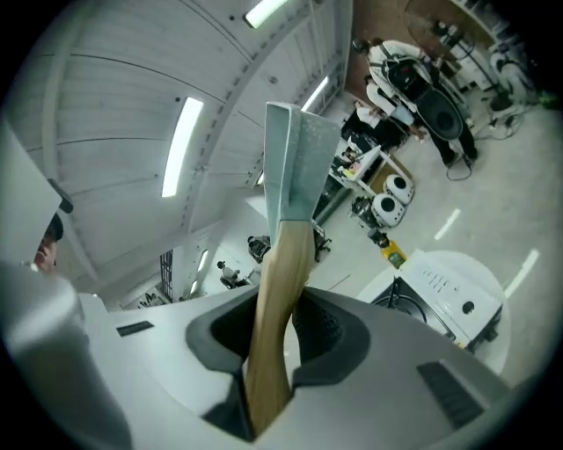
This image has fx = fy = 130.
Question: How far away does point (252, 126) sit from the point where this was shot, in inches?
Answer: 90.2 in.

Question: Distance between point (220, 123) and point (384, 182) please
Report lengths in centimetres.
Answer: 248.2 cm.

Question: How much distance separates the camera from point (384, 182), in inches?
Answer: 57.2 in.

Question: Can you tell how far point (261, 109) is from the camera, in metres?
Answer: 2.115 m.

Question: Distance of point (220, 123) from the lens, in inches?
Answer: 63.9 in.

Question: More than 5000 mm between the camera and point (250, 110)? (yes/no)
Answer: No.

